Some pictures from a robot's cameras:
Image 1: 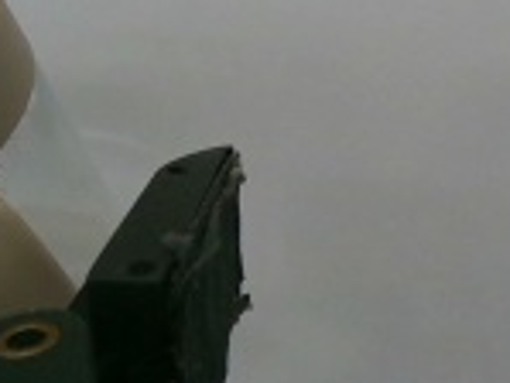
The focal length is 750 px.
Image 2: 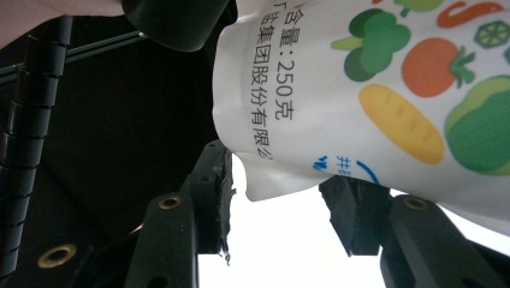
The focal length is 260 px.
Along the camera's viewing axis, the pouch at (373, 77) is 2.5in out.
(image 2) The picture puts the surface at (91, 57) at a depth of 34.0in.
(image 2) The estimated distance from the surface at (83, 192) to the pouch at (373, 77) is 42.8in.
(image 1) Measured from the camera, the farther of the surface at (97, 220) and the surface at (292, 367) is the surface at (97, 220).
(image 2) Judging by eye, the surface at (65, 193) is 35.0in from the camera.
